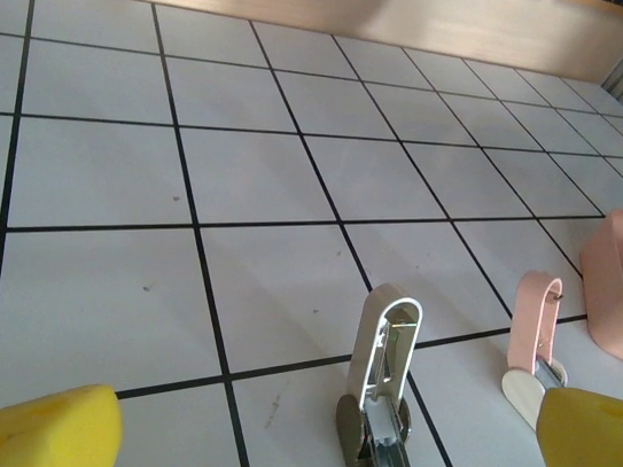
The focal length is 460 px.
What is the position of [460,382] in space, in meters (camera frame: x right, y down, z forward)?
(0.087, 0.087, 0.259)

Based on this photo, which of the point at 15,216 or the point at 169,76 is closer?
the point at 15,216

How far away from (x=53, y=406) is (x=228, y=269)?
18.4cm

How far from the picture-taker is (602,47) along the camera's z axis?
2.290 ft

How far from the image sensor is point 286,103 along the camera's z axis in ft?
1.337

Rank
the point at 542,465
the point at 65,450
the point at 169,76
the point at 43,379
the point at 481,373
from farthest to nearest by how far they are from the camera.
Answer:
the point at 169,76 → the point at 481,373 → the point at 542,465 → the point at 43,379 → the point at 65,450

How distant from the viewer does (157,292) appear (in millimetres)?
241

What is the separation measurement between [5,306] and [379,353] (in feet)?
0.571

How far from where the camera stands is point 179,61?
1.311 ft

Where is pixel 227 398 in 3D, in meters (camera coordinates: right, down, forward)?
(-0.040, 0.078, 0.213)

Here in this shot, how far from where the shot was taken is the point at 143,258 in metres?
0.253

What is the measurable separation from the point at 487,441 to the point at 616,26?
0.712m

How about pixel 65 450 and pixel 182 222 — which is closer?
pixel 65 450

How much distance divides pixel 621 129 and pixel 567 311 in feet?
1.449

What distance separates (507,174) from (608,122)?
32.1 cm

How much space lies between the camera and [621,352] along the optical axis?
1.000ft

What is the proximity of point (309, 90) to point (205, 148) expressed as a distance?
147 mm

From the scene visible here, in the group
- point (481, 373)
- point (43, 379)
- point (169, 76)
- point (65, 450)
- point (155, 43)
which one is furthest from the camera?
point (155, 43)

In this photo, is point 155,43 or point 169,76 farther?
point 155,43

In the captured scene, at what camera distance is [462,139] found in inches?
18.20

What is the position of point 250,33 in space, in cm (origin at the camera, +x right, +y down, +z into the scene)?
(-6.3, -20.8, 47.7)

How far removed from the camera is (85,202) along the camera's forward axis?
0.874ft

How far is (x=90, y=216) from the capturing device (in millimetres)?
261
